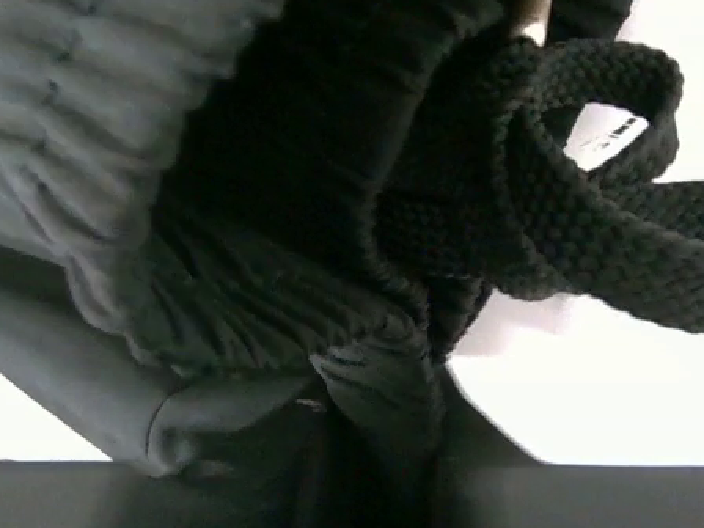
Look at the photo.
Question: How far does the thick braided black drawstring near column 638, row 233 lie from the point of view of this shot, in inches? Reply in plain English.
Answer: 2.7 inches or so.

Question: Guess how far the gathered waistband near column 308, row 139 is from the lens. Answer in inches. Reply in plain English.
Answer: It's about 3.2 inches away.

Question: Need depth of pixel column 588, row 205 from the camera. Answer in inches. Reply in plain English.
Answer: It's about 2.7 inches away.

